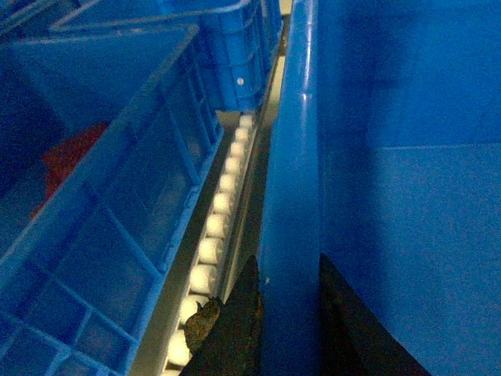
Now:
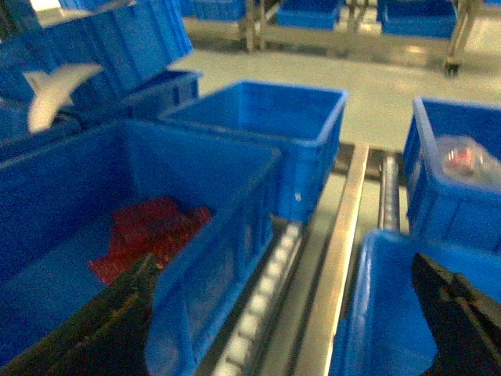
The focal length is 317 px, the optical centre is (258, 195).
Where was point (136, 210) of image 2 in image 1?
[67, 145]
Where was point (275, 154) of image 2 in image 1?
[192, 30]
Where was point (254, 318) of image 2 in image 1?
[219, 217]
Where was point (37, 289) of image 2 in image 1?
out of view
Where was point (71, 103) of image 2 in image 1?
out of view
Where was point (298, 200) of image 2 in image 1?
[241, 84]
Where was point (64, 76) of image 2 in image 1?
out of view
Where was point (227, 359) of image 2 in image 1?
[199, 262]
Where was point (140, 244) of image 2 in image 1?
hidden
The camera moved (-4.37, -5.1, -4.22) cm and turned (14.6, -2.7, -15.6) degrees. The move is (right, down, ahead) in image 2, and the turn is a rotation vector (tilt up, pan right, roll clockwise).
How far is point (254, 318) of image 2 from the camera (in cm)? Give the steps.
Match in image 1: (219, 217)
Lens distortion: small
With the camera's turn undone = (219, 217) rotated by (-14.6, 2.7, 15.6) degrees = (217, 290)
Disparity in x = 217 - 254 = -37 px
Pixels from centre = 217 - 258 = -41 px
Depth = (focal length × move right - pixels from centre × move ahead) / disparity = (317 × (-4.37) - (-41) × (-4.22)) / (-37) = (-1385.29 - 173.02) / (-37) = -1558.31 / (-37) = 42.1 cm
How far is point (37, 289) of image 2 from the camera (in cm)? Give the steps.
Match in image 1: out of view, so can't triangulate
Depth ≈ 44.5 cm
